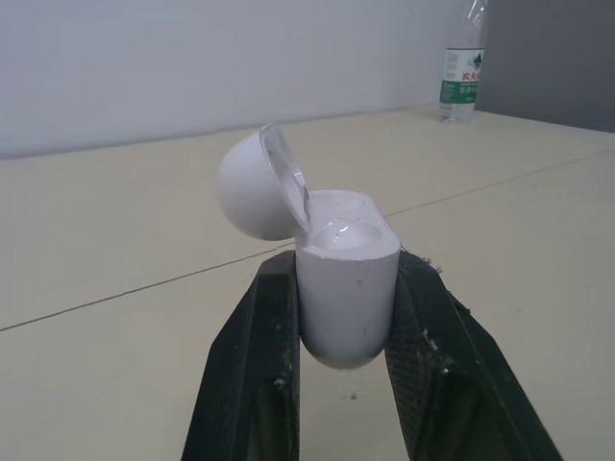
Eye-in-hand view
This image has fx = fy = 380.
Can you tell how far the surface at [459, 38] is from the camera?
66 cm
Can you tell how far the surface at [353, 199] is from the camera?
9 cm
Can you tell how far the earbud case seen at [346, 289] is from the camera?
7 cm
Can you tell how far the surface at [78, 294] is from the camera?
25 cm
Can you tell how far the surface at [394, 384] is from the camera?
8 cm
